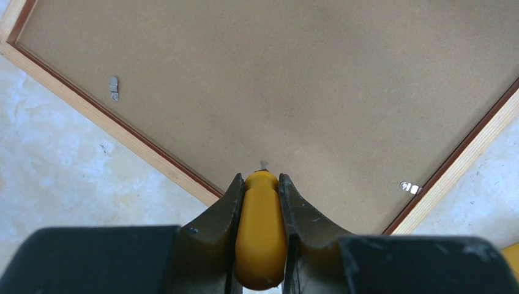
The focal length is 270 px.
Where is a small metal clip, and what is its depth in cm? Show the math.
Location: (114, 82)
Edge pixels: (113, 76), (114, 101)
Span in pixels = √((114 - 113)² + (101 - 76)²) = 25 px
Actual span ≈ 2.4 cm
Depth = focal length · actual span / span in pixels = 270 · 2.4 / 25 = 25.9 cm
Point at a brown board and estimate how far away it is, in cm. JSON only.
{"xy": [341, 90], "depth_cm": 24.3}
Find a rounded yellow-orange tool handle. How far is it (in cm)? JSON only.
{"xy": [260, 239], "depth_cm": 8.6}
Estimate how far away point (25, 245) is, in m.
0.033
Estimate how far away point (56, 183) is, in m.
0.289
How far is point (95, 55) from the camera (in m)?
0.264
